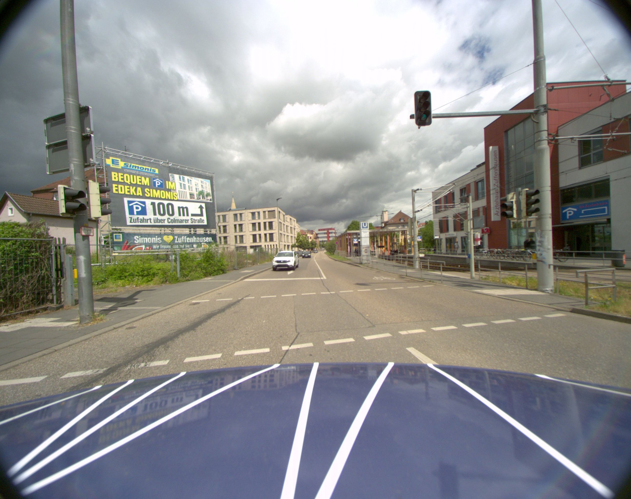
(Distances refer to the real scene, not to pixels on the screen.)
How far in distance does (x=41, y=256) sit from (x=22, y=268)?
48 cm

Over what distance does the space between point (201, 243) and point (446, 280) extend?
15.7 metres

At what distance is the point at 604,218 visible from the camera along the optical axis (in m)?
17.9

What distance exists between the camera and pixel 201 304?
726cm

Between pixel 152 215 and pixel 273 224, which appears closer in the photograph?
pixel 152 215

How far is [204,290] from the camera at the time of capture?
9.59 m

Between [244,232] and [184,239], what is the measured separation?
176 ft

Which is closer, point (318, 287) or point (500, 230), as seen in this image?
point (318, 287)

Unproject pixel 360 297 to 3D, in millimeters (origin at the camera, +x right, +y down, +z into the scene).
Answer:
(1499, 1553, 7638)

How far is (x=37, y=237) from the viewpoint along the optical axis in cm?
588

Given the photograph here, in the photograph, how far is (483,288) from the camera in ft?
28.1

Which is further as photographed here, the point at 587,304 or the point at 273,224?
the point at 273,224

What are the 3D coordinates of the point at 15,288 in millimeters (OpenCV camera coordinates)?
(-7439, 898, 5469)

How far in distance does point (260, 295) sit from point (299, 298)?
5.25ft

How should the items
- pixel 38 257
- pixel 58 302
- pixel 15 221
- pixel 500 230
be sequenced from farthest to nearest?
pixel 500 230
pixel 15 221
pixel 58 302
pixel 38 257

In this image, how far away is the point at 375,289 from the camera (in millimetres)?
9057

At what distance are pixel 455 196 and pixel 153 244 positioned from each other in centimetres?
4157

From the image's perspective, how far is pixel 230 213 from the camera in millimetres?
67756

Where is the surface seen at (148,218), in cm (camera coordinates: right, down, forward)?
(-1028, -201, 1352)

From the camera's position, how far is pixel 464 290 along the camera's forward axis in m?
8.25

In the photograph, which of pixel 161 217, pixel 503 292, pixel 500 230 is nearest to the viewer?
pixel 503 292

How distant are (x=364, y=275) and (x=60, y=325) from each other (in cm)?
1224

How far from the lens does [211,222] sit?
16502 millimetres
